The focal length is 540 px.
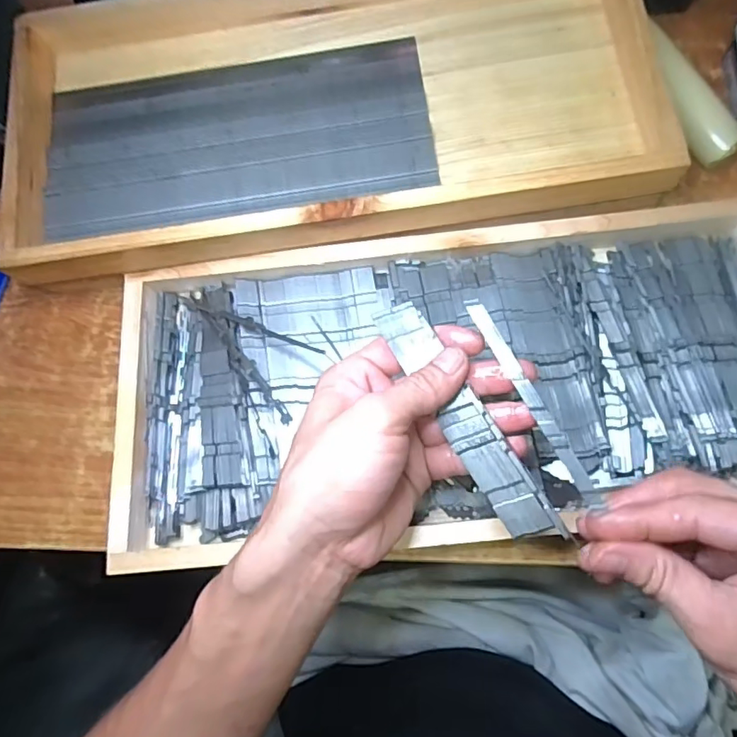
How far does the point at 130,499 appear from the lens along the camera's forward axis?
1.133 feet

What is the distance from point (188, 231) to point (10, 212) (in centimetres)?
12.0

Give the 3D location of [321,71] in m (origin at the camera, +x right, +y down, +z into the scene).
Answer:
(-0.033, -0.219, 0.399)

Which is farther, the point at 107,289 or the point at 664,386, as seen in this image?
the point at 107,289

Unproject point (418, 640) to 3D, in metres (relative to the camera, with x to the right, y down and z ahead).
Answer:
(0.048, 0.249, 0.490)

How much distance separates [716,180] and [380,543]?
0.349 metres

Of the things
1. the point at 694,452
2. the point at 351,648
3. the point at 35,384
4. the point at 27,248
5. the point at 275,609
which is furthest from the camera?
the point at 351,648

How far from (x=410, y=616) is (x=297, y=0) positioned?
20.46 inches

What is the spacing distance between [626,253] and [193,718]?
36.8 centimetres

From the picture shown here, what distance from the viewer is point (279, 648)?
0.261 meters

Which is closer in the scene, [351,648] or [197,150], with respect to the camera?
[197,150]

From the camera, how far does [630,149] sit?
0.346m

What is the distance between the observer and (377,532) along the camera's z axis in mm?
259

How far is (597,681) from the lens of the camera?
415 mm

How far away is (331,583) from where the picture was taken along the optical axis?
25.6 centimetres

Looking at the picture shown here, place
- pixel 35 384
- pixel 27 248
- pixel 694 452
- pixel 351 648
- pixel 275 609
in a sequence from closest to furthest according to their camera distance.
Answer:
pixel 275 609 → pixel 694 452 → pixel 27 248 → pixel 35 384 → pixel 351 648

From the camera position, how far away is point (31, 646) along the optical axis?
2.534 feet

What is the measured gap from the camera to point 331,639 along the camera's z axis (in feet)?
1.606

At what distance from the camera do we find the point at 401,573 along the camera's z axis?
524mm

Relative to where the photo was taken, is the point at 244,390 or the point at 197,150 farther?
the point at 197,150

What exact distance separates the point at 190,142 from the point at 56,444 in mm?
232

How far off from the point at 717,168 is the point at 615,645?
15.78 inches

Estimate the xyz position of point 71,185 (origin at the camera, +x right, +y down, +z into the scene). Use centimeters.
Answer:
(-20.4, -12.7, 39.3)
